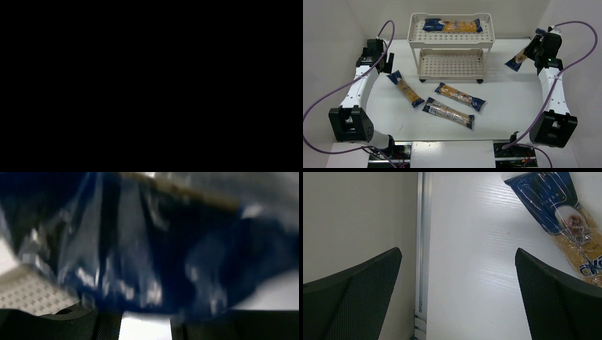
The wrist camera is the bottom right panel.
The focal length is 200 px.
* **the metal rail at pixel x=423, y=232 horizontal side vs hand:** left
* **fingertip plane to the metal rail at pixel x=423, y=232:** 6.6 in
